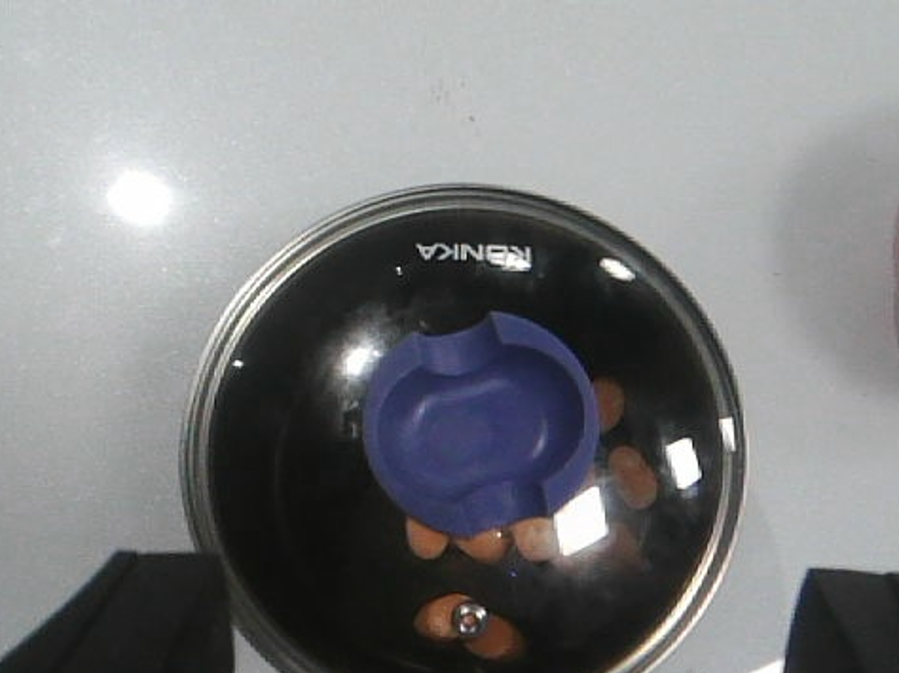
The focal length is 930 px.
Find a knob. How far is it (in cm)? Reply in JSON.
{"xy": [480, 429], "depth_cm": 24.5}
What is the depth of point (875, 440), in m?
0.383
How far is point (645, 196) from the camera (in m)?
0.397
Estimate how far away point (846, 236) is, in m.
0.399
